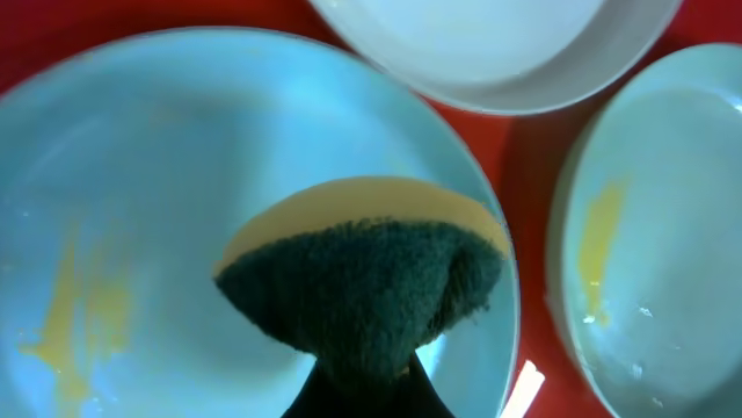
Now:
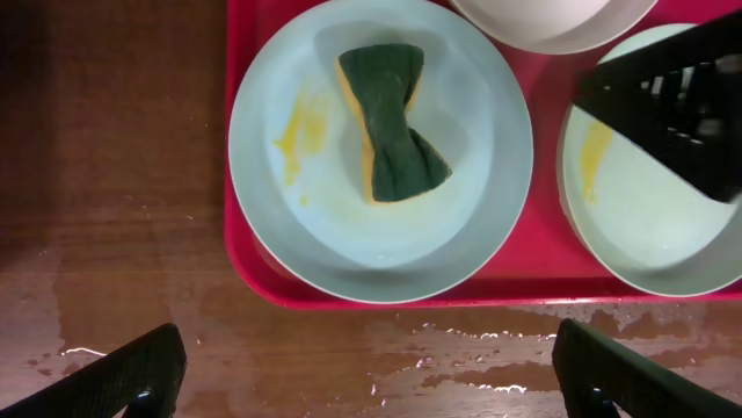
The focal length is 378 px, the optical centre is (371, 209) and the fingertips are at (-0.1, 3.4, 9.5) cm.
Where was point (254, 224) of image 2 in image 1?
out of view
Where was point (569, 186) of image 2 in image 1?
[568, 302]
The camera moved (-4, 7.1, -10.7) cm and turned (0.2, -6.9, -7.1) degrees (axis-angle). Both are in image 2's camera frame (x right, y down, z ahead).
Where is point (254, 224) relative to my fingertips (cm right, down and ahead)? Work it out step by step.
In image 1: out of view, so can't triangulate
Depth by eye: about 21.8 cm
Right of the camera = (x - centre x) * depth / focal length = (254 - 371) * 21.8 / 378 = -6.7 cm
Down from the camera = (y - centre y) * depth / focal length = (224 - 209) * 21.8 / 378 = 0.9 cm
Offset = (right, down, depth) - fingertips = (-6.7, 0.9, 21.8) - (-0.1, 3.4, 9.5) = (-6.6, -2.5, 12.3) cm
Between the fingers? no
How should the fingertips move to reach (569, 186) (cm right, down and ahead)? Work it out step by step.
In image 1: (568, 302)
Lens distortion: small
Without the rotation = (568, 302) rotated by (-0.2, 6.9, 7.1) degrees = (616, 339)
Parallax in y = 339 - 186 = 153 px
Pixels from centre = 339 - 209 = 130 px
Depth = (focal length * move down - pixels from centre * move ahead) / parallax = (378 * 7.1 - 130 * (-10.7)) / 153 = (2683.8 - (-1391)) / 153 = 4074.8 / 153 = 26.6 cm
Right of the camera: about 14.1 cm
Down from the camera: about -1.7 cm
Offset = (right, down, depth) - fingertips = (14.1, -1.7, 26.6) - (-0.1, 3.4, 9.5) = (14.2, -5.1, 17.1) cm
Between the fingers? no
